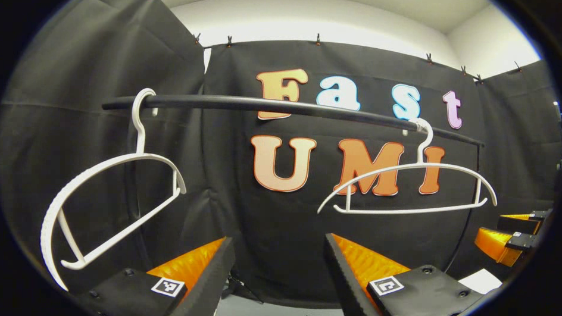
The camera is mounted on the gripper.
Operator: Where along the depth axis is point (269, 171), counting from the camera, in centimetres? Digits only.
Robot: 103.8
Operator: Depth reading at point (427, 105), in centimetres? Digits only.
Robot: 81.4
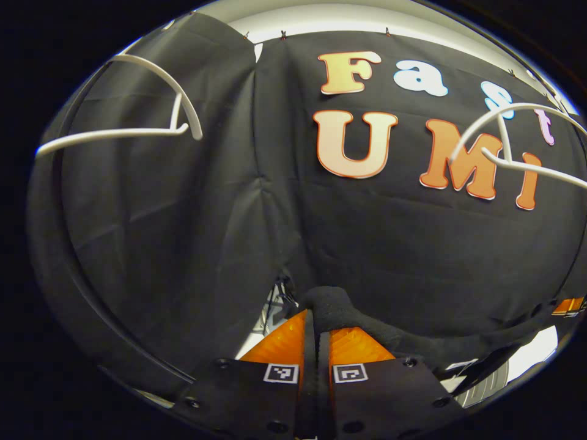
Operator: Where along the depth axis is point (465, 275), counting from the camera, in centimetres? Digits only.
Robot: 63.4
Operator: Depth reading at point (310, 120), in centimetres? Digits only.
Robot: 78.1
